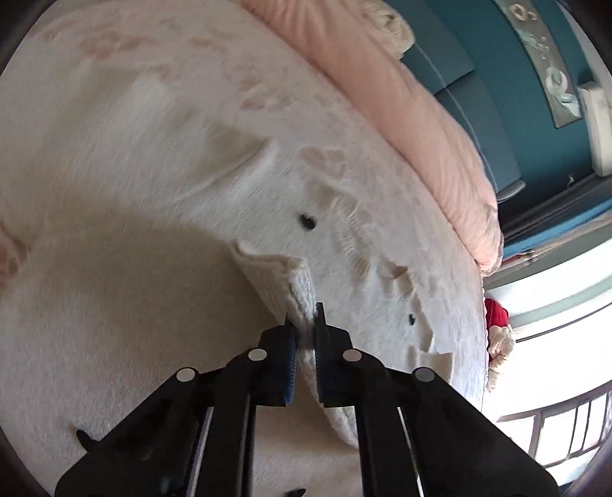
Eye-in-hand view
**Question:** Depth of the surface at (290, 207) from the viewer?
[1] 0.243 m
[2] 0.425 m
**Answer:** 1

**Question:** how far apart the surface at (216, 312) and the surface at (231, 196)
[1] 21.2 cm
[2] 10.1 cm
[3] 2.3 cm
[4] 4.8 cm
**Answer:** 2

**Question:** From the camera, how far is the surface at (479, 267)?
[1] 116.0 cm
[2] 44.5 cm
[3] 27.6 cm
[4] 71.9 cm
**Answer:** 1

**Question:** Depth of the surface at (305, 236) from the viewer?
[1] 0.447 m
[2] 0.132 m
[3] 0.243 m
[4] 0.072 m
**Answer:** 3

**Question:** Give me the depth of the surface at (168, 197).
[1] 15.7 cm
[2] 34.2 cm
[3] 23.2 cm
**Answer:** 1

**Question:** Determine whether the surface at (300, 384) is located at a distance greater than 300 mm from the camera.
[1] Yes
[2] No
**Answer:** 2

